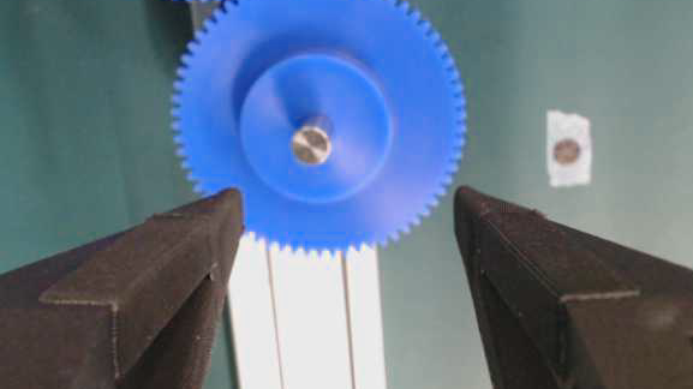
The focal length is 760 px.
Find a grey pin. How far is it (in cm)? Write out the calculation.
Location: (311, 143)
Opposite edges: (311, 125), (311, 163)
Size in the image = 163 - 125 = 38 px
Physical size ~ 1.2 cm
Distance = focal length * physical size / size in the image = 760 * 1.2 / 38 = 24.0 cm
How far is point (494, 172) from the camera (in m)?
0.33
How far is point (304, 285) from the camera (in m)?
0.32
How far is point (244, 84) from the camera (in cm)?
26.1
